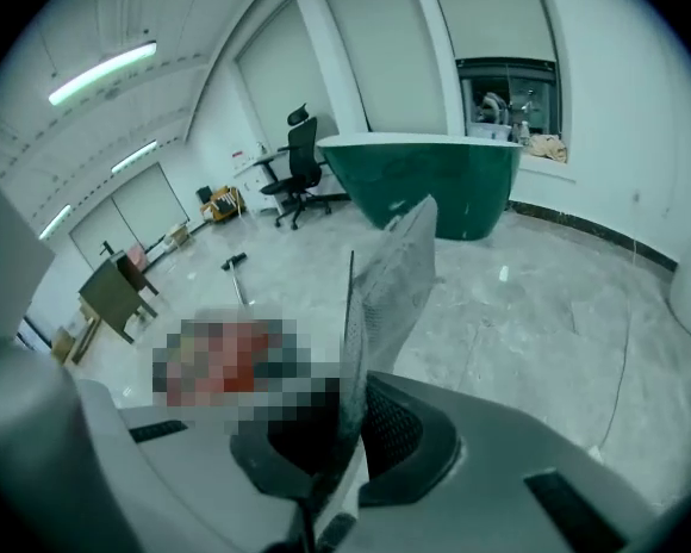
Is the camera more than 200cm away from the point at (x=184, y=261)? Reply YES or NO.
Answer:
YES
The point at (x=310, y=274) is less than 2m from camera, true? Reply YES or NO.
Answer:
YES
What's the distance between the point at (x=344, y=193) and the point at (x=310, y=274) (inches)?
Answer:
52.8in
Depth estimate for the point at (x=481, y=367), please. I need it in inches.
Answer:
17.3in
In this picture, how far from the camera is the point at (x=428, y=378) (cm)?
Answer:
47.5cm
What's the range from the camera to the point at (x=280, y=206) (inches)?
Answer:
85.5in
